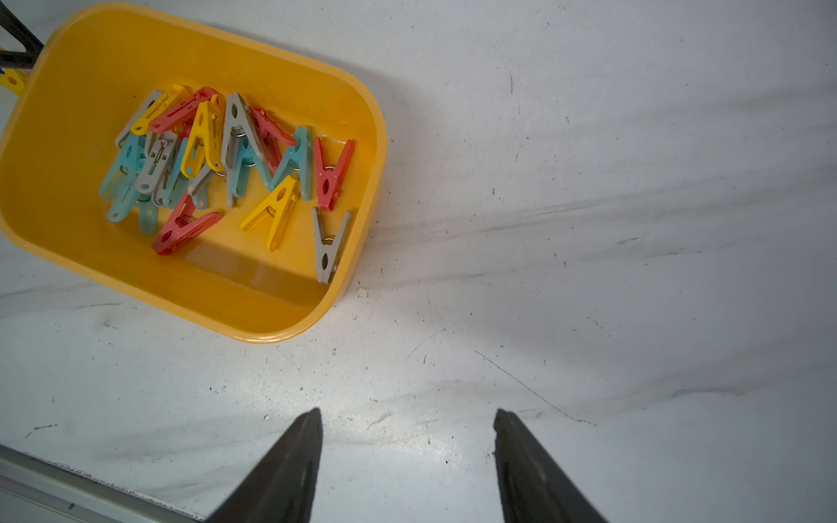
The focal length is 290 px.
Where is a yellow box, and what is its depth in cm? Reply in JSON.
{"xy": [248, 291], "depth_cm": 23.3}
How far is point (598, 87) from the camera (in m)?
0.239
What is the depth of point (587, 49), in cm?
24.4
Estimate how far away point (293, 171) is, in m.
0.243
